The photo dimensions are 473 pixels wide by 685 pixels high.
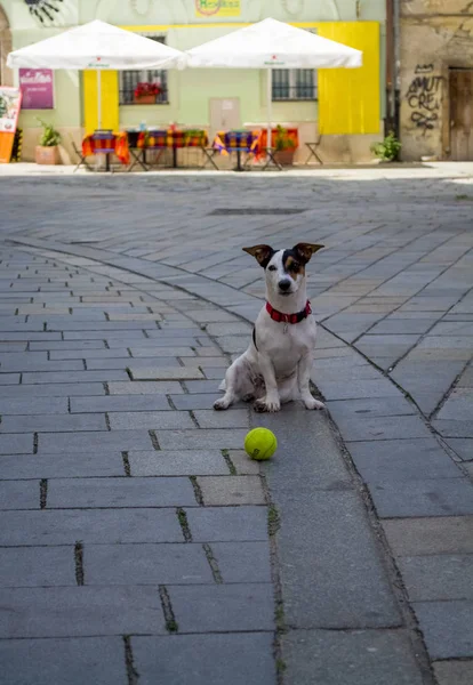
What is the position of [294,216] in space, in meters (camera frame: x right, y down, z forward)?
(0.63, -1.38, 14.26)

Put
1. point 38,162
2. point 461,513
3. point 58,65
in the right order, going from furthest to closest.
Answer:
point 38,162 → point 58,65 → point 461,513

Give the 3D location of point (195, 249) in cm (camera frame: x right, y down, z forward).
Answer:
(-35, -81, 1139)

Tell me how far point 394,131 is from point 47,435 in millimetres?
23317

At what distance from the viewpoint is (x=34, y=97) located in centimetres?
2806

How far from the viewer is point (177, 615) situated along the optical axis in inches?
126

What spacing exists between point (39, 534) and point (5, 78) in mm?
25925

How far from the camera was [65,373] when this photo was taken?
20.4 ft

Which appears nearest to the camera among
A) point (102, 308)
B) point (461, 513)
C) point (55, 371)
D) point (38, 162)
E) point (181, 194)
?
point (461, 513)

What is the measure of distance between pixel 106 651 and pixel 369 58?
25225 mm

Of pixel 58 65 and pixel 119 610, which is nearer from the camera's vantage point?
pixel 119 610

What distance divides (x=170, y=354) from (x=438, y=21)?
72.6 ft

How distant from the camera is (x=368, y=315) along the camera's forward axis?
305 inches

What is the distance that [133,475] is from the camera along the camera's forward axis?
4477 mm

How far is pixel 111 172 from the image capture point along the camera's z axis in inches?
963

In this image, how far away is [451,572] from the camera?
138 inches

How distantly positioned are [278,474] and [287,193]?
14.0m

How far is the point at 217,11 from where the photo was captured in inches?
1081

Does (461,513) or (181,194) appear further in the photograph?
(181,194)

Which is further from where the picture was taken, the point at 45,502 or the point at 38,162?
the point at 38,162

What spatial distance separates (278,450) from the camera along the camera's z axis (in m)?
4.83

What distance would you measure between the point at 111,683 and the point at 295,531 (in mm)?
1158

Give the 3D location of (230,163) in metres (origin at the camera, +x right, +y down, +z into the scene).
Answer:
(-0.13, -3.67, 26.83)
